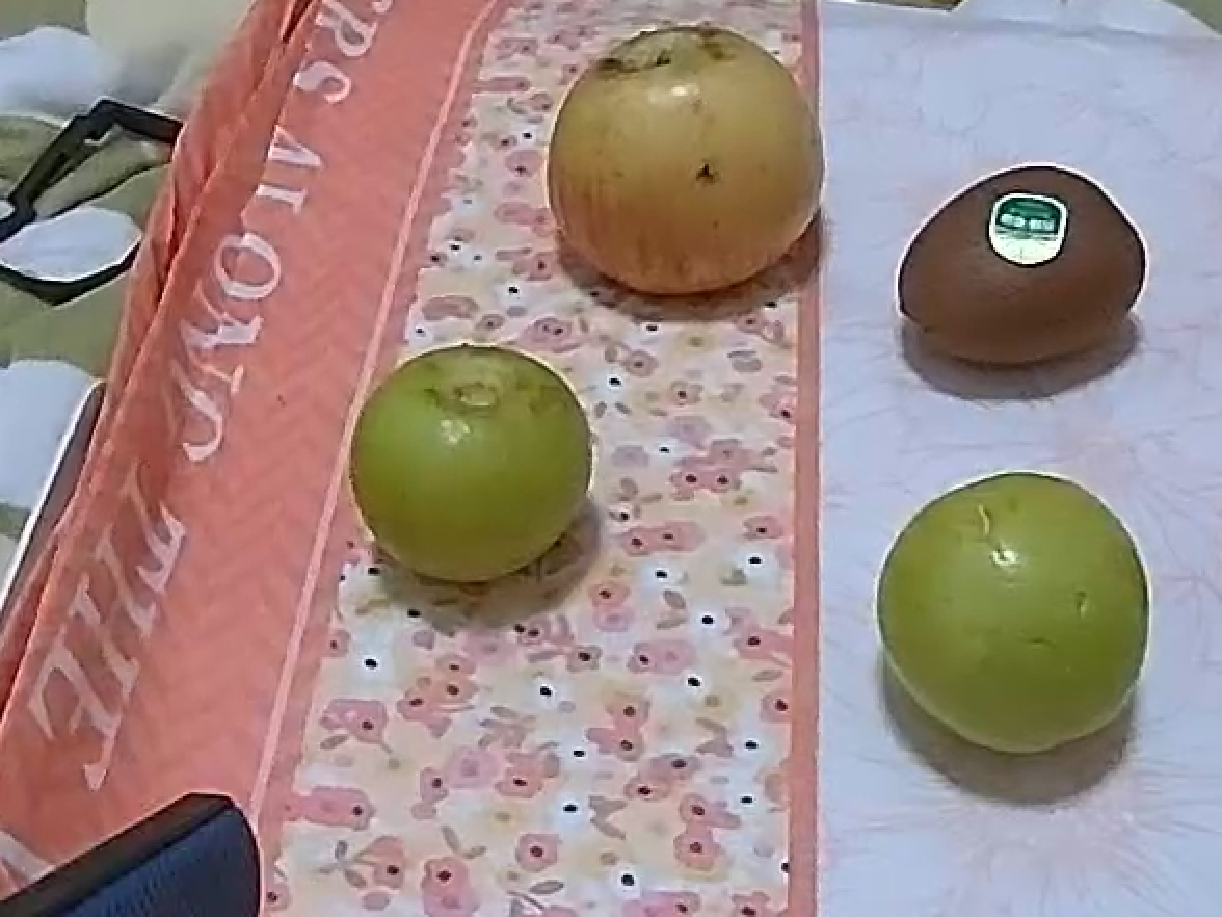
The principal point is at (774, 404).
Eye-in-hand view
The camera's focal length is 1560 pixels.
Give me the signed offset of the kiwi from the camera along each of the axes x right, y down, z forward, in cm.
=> [6.5, -4.7, 37.7]
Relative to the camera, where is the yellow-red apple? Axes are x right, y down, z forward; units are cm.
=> [-1.9, -7.5, 38.5]
